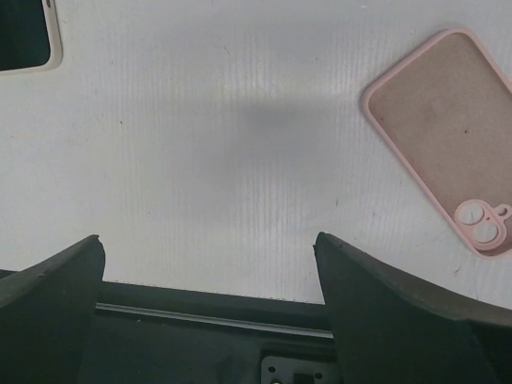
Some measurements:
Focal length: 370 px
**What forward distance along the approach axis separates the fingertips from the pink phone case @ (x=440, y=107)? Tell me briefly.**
About 4.6 inches along the axis.

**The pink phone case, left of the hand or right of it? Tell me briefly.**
The pink phone case? right.

